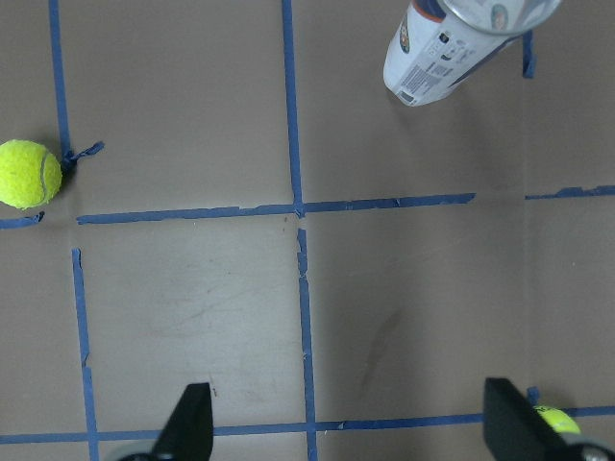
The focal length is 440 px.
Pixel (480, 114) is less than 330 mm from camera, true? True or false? False
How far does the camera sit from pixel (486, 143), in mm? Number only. 466
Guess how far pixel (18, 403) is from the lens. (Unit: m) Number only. 0.492
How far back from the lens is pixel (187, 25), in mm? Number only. 458
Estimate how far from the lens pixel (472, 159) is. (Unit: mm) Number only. 468
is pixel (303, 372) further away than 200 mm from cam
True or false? True
